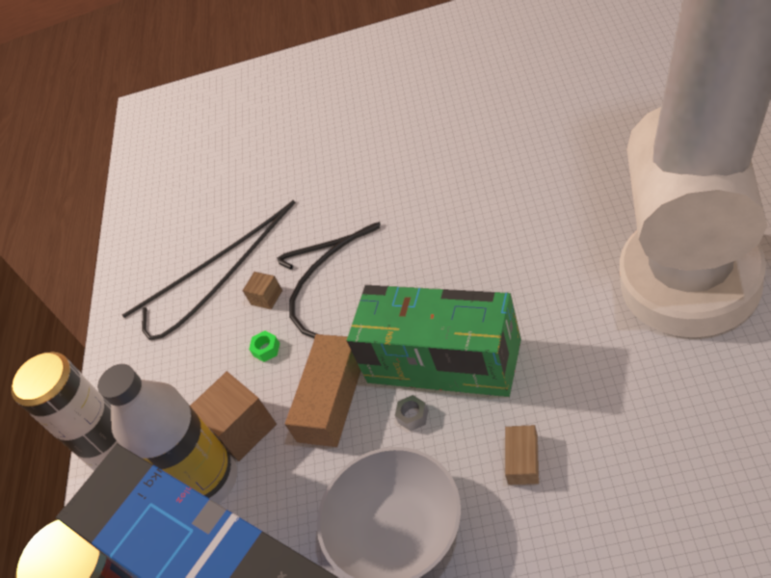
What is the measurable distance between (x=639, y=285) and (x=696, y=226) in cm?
11.3

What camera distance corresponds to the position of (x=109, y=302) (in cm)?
96.6

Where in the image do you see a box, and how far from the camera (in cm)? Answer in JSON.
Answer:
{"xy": [437, 339], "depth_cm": 73.6}

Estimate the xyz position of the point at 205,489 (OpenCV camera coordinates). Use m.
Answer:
(-0.155, 0.173, 0.754)

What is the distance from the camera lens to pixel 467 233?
2.945 feet

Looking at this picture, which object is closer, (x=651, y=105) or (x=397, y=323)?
(x=397, y=323)

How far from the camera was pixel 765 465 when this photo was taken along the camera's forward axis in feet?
2.217

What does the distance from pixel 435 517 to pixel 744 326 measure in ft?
1.025

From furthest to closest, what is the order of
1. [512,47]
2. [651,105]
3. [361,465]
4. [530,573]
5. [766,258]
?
[512,47] → [651,105] → [766,258] → [361,465] → [530,573]

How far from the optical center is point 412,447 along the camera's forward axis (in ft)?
2.500

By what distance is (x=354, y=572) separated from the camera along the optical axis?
0.682 metres

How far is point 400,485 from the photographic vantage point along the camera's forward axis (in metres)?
0.735

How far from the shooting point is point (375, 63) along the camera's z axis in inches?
43.80

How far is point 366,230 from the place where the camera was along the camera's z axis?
0.927m

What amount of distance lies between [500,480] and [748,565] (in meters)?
0.194

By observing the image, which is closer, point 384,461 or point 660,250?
point 660,250

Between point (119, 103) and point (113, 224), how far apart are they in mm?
239

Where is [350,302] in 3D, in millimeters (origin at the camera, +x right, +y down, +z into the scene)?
(-35, 13, 881)
